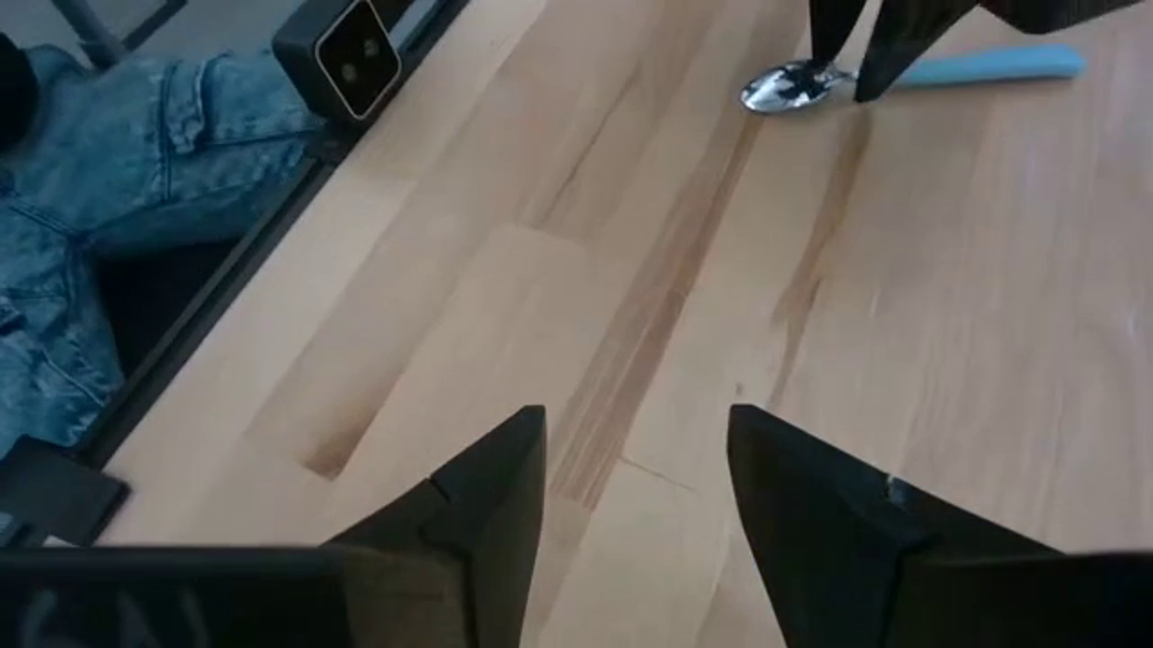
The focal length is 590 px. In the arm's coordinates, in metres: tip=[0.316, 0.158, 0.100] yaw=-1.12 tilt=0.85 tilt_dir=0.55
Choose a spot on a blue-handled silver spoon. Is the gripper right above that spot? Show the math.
Blue-handled silver spoon: at (795, 83)
Where the gripper would land: (648, 522)
Offset right in the picture ≈ 0.083 m
Offset up in the picture ≈ 0.202 m
Picture right, in the arm's axes = (cos(yaw), sin(yaw)) = (cos(-1.12), sin(-1.12)) = (0.436, -0.900)
Picture up, in the arm's axes = (-sin(yaw), cos(yaw)) = (0.900, 0.436)
Move = offset right * picture right + offset up * picture up = 0.083 * (0.436, -0.900) + 0.202 * (0.900, 0.436) = (0.218, 0.013) m
Goal = tip + move = (0.316, 0.158) + (0.218, 0.013) = (0.534, 0.171) m
Distance to move = sqrt(0.218^2 + 0.013^2) = 0.218 m
Lined up (within 0.02 m)? 0.218 >= 0.02, so no
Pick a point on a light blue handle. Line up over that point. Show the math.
Light blue handle: at (1034, 62)
Where the gripper would land: (648, 522)
Offset right in the picture ≈ 0.191 m
Offset up in the picture ≈ 0.200 m
Picture right, in the arm's axes = (cos(yaw), sin(yaw)) = (cos(-1.12), sin(-1.12)) = (0.436, -0.900)
Picture up, in the arm's axes = (-sin(yaw), cos(yaw)) = (0.900, 0.436)
Move = offset right * picture right + offset up * picture up = 0.191 * (0.436, -0.900) + 0.200 * (0.900, 0.436) = (0.263, -0.085) m
Goal = tip + move = (0.316, 0.158) + (0.263, -0.085) = (0.579, 0.073) m
Distance to move = sqrt(0.263^2 + (-0.085)^2) = 0.276 m
Lined up before the move (within 0.02 m)? 0.276 >= 0.02, so no
